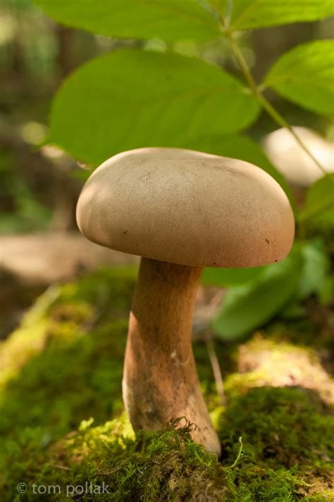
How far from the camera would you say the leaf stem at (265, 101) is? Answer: 26.6 cm.
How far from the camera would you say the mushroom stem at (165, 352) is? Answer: 25.2 cm.
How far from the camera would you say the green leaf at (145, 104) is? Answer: 27.0 cm.
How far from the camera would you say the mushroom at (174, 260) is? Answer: 21.0 cm.
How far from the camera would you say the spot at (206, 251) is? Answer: 21.1 cm.
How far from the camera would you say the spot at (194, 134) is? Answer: 27.5 cm.
